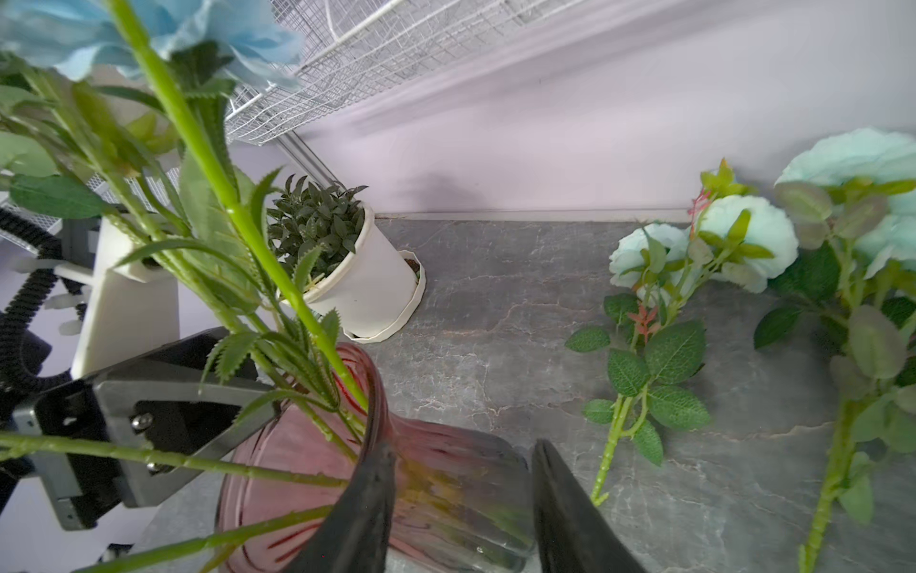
- Were the leafy green blue-flower stem at pixel (129, 25) moved across to the gripper's other side, would it appear right of the gripper in the image?
Options: yes | no
- yes
- If a spotlight crossed the photo starting at the right edge, would it light the leafy green blue-flower stem at pixel (129, 25) before or after lighting the centre?
Options: after | before
- after
- Bucketing x into two bins where bin 0 is the left half, which does the green plant at pixel (316, 216) fall in, column 1 or column 0?
Options: column 1 | column 0
- column 0
